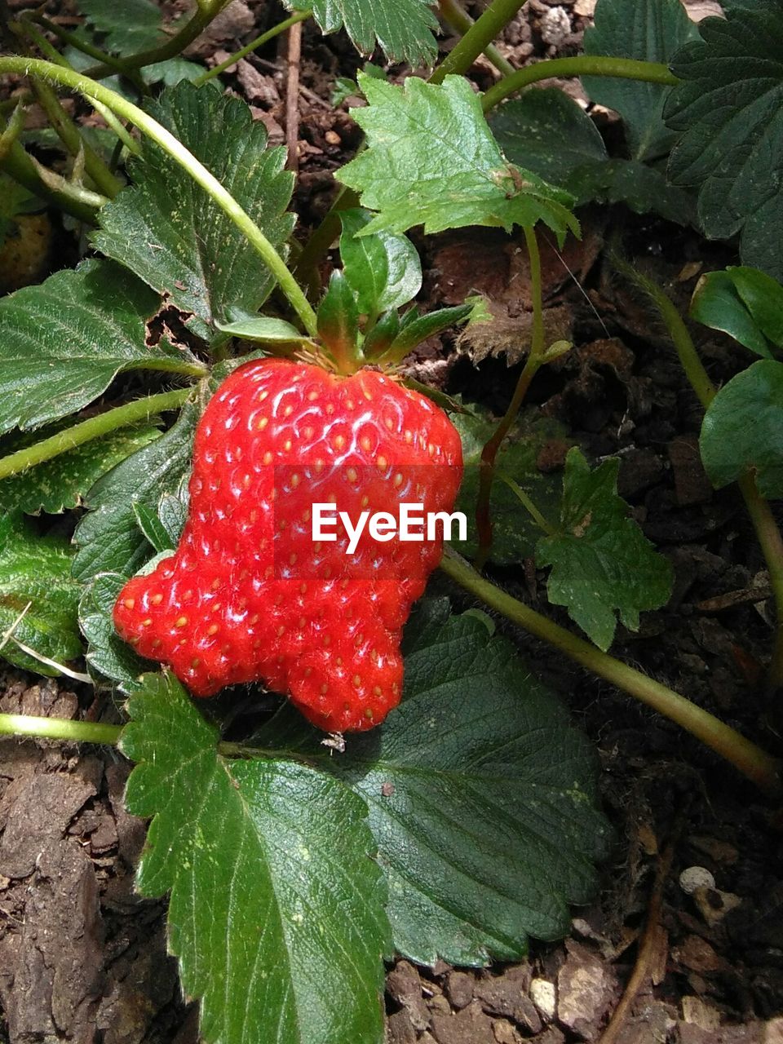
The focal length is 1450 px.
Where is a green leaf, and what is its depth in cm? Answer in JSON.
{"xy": [472, 796], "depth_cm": 17.8}
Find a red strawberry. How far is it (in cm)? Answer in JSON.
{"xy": [274, 554], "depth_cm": 16.5}
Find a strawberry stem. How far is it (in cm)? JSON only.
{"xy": [513, 406], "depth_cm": 17.6}
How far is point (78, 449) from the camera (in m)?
0.197
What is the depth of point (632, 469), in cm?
20.7
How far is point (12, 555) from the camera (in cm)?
19.4
